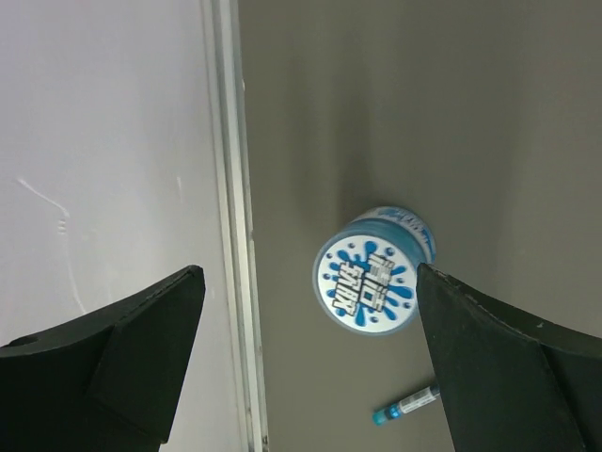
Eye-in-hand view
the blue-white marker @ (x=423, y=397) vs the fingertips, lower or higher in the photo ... Lower.
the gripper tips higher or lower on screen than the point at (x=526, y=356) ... Higher.
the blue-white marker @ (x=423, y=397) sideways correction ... 9 centimeters right.
